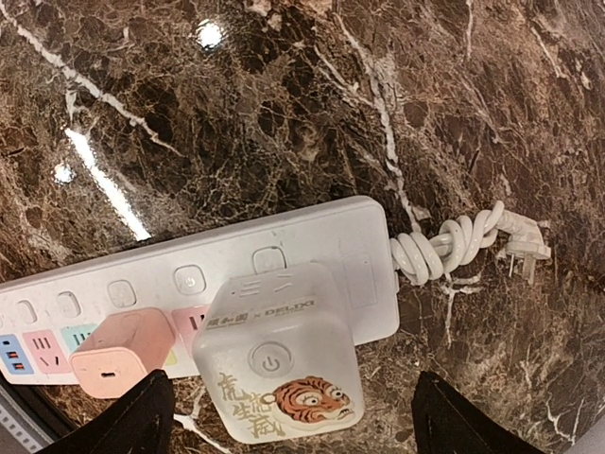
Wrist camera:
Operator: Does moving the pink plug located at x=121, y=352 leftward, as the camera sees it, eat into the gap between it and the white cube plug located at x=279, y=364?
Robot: no
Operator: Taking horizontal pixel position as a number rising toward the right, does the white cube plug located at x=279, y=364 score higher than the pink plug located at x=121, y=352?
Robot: yes
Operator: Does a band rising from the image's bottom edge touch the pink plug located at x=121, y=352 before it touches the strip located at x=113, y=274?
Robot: yes
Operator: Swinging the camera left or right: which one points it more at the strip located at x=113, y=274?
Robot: left
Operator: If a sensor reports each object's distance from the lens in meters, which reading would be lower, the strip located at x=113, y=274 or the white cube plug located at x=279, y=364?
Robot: the white cube plug
